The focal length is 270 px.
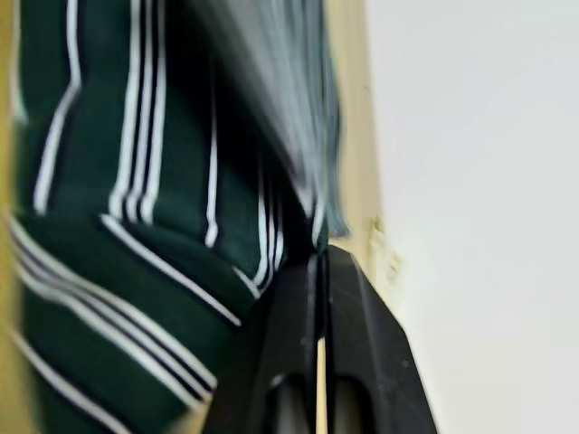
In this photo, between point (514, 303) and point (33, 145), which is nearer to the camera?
point (33, 145)

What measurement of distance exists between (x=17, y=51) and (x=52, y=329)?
106 millimetres

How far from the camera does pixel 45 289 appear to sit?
9.6 centimetres

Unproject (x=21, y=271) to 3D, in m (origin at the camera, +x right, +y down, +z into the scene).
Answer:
(-0.098, 0.014, 0.097)

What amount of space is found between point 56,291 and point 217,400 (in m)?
0.080

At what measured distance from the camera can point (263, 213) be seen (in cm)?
9.6

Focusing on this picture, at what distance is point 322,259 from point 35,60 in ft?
0.448

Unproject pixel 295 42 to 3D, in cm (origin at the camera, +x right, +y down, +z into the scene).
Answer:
(-0.1, -8.6, 12.4)

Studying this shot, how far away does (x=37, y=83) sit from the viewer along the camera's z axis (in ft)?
0.348

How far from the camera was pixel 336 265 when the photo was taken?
2.95 inches

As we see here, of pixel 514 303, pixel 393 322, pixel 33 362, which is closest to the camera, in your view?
pixel 393 322

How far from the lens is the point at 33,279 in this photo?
0.096 metres

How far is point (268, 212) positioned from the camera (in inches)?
3.75

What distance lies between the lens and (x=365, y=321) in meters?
0.061

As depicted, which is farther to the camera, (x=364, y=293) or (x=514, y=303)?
(x=514, y=303)

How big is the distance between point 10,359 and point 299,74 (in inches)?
5.94

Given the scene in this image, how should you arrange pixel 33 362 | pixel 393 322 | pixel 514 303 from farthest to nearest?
pixel 514 303 → pixel 33 362 → pixel 393 322

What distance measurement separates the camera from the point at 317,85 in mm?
136

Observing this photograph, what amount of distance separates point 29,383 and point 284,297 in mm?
96

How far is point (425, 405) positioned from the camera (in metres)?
0.052

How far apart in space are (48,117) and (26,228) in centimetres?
4.4

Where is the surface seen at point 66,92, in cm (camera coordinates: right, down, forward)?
(-9.3, -5.6, 11.0)
